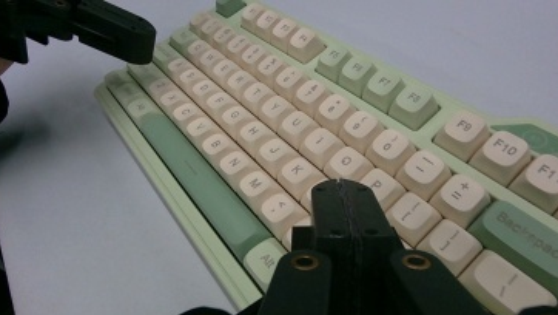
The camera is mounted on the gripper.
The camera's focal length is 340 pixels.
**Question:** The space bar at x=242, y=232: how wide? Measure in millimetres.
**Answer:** roughly 16 millimetres

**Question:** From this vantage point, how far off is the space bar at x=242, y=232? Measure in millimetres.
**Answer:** roughly 148 millimetres

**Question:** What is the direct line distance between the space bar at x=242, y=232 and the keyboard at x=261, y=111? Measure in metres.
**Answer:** roughly 0.073 metres

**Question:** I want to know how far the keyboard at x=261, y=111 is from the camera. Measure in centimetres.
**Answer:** roughly 18.8 centimetres

